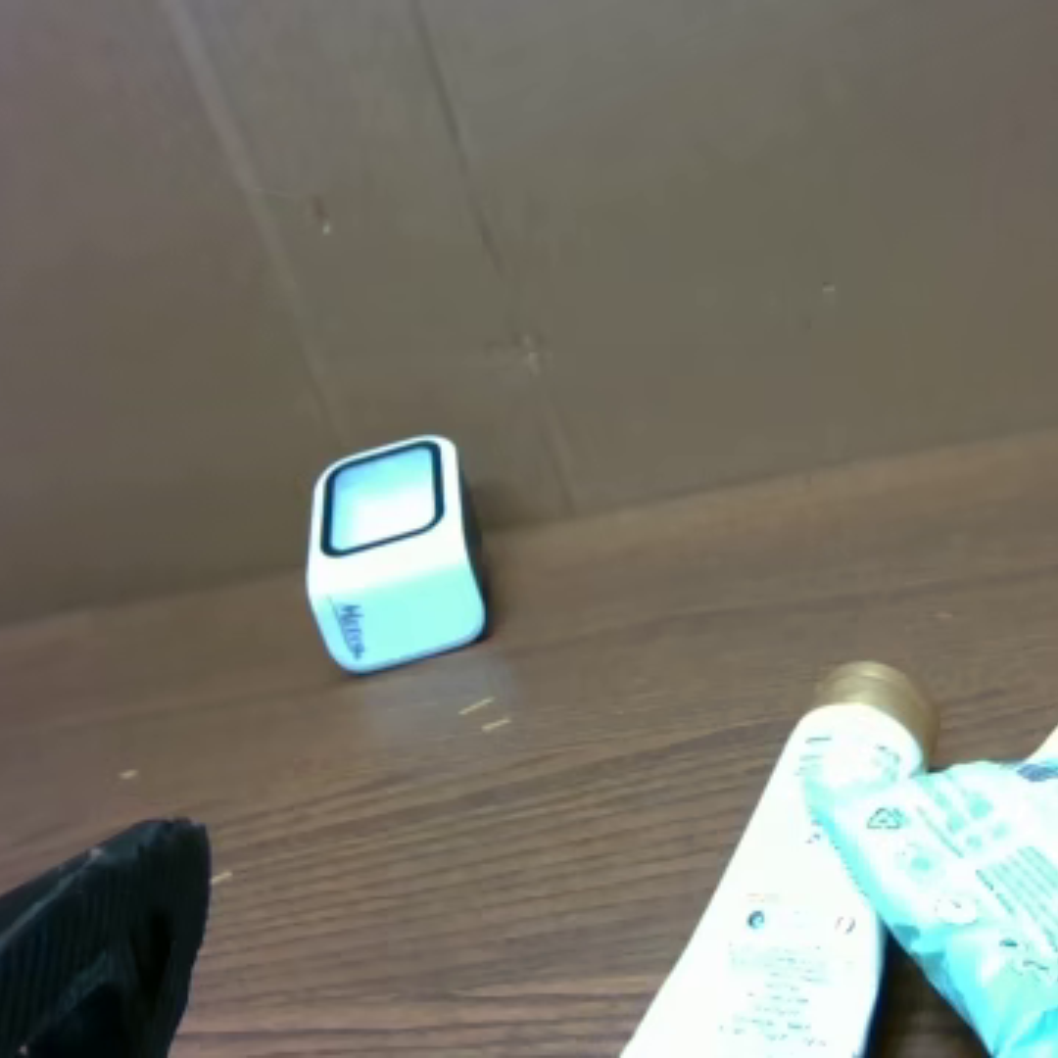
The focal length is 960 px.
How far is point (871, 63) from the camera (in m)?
0.53
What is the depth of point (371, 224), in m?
0.60
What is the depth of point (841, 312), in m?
0.59
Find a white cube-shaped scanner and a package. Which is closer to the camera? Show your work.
White cube-shaped scanner: pixel (392, 571), depth ~ 51.6 cm
Package: pixel (994, 847), depth ~ 25.2 cm
Depths: 25.2 < 51.6
Closer to the camera: package
